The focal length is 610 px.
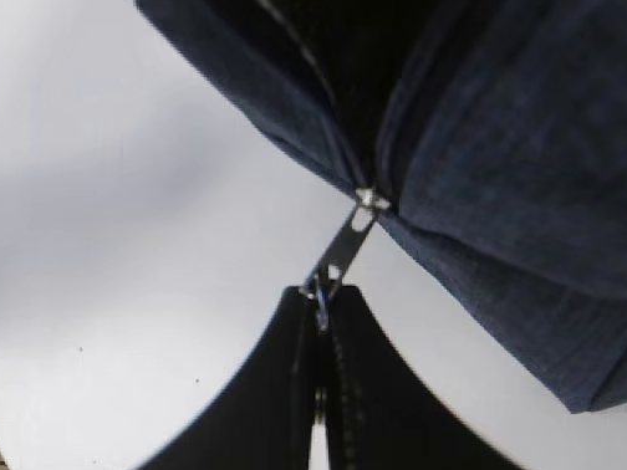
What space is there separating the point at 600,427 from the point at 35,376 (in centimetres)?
20.5

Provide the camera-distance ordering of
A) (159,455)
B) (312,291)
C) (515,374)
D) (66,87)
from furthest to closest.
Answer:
(66,87) → (515,374) → (312,291) → (159,455)

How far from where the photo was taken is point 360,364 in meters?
0.088

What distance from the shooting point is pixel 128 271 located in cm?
24.9

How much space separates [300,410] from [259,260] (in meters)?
0.157

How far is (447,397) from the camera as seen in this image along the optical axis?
0.210 m

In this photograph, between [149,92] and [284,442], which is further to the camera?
[149,92]

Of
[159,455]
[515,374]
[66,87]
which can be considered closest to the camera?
[159,455]

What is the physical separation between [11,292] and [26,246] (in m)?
0.020

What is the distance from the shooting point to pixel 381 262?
230mm

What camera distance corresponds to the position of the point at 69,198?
10.56 inches

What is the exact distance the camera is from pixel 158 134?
0.264 meters

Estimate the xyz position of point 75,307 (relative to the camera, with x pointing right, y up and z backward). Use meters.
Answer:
(-0.096, -0.029, -0.251)

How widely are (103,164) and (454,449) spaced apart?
233 mm

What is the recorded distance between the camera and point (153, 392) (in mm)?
233

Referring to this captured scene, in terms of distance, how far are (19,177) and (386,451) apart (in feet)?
0.856

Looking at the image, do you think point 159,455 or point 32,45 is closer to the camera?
point 159,455

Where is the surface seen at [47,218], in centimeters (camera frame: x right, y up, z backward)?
(-11.5, 0.8, -26.9)

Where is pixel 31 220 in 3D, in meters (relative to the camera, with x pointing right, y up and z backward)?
(-0.123, 0.007, -0.271)

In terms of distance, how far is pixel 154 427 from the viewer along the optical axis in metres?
0.231

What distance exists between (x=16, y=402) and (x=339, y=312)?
0.195m

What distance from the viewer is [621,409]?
0.633ft

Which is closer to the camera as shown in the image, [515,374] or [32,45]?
[515,374]
